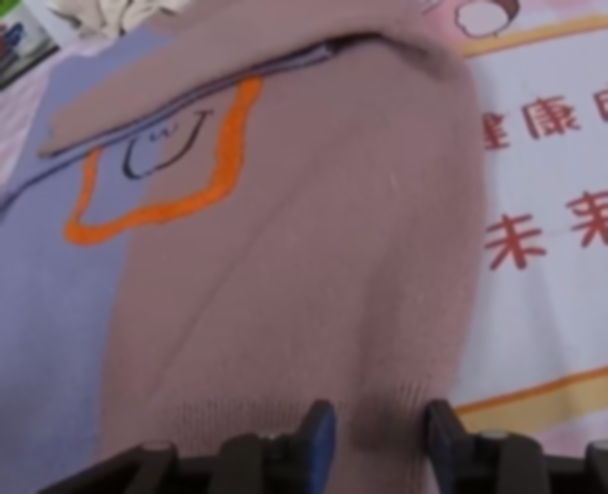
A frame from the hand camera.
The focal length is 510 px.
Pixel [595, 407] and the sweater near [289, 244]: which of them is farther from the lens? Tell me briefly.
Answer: Probably the sweater near [289, 244].
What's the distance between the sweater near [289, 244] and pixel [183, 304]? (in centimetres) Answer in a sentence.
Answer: It comes to 5.7 cm.
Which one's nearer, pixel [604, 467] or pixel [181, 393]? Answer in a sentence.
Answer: Pixel [604, 467] is closest.
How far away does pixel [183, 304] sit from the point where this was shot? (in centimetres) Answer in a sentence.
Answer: The camera is 23.3 cm from pixel [183, 304].
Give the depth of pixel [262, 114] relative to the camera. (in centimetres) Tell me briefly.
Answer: Estimated at 29.3 cm.
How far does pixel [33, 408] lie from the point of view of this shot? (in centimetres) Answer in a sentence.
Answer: That's 24.2 cm.
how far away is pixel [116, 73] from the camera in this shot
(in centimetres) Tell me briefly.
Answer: Somewhere near 39.7 cm.
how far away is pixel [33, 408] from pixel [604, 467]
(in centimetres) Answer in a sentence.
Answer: It comes to 26.8 cm.
